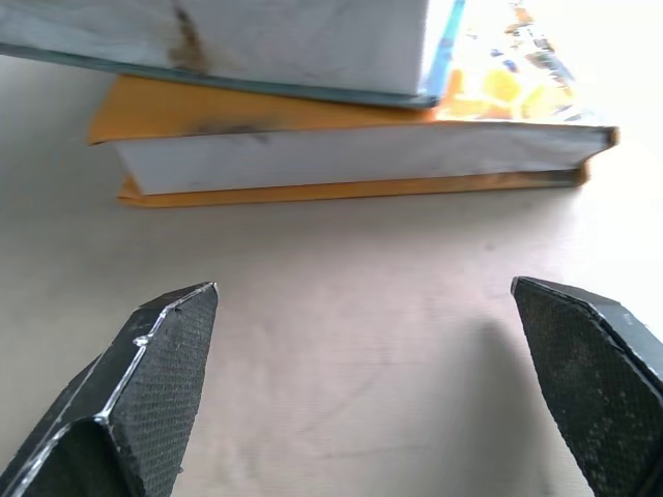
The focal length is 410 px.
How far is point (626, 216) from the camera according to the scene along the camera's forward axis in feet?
0.43

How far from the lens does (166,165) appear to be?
13.0 centimetres

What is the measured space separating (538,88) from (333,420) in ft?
0.39

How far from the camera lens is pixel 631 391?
0.198 ft

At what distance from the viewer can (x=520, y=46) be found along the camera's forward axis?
0.15 meters

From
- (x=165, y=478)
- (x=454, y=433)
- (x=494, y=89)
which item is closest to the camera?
(x=165, y=478)

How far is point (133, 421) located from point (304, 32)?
9.8 cm

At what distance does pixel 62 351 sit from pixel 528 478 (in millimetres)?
117

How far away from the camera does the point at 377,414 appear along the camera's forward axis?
3.84 inches

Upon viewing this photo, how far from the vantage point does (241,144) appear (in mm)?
124

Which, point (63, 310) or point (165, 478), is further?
point (63, 310)

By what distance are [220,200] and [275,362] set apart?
0.06 meters

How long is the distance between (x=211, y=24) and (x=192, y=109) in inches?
0.98

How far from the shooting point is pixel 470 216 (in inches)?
5.29

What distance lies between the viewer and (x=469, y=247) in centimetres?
12.7

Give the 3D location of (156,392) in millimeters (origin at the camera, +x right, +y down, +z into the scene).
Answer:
(-28, 24, 67)

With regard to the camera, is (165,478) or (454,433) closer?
(165,478)

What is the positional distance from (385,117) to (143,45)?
0.254 feet

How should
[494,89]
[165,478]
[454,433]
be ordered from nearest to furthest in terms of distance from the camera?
[165,478] < [454,433] < [494,89]

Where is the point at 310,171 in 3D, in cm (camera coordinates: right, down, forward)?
(-0.5, -2.5, 13.2)

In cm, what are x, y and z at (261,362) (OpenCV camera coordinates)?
(-1.7, 3.0, 10.6)

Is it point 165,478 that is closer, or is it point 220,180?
point 165,478

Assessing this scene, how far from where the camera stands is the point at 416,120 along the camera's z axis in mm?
116
